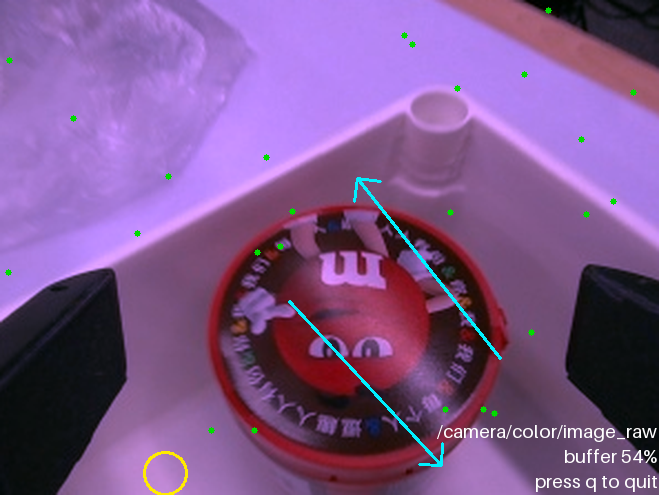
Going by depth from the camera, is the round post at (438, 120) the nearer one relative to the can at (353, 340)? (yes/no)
No.
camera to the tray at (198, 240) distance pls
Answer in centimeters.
Close to 12.5cm.
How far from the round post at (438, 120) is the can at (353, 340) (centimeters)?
My estimate is 7.6cm.
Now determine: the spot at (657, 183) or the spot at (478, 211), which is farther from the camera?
Looks like the spot at (657, 183).
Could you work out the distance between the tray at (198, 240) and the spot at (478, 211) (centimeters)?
About 8.6cm, straight-line.
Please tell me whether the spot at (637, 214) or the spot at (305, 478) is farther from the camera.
The farther one is the spot at (637, 214).
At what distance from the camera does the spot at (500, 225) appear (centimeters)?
Around 14.9cm.
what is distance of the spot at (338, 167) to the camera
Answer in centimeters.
Its depth is about 14.0cm.
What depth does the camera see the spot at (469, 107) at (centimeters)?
I'd estimate 14.0cm.
